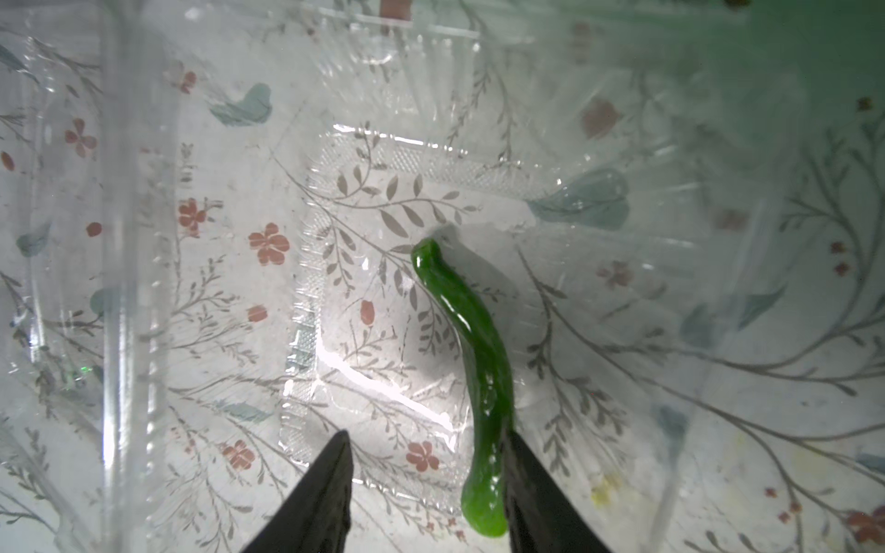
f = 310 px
Work out whether, in its camera frame, the gripper shifts up or down to point straight at the small green pepper.
a) down b) up
a) down
how far away is the small green pepper from the camera in this shot
a) 11.1 cm b) 5.5 cm
a) 11.1 cm
Check: the small green pepper lies to the left of the end effector?
a) No b) Yes
a) No
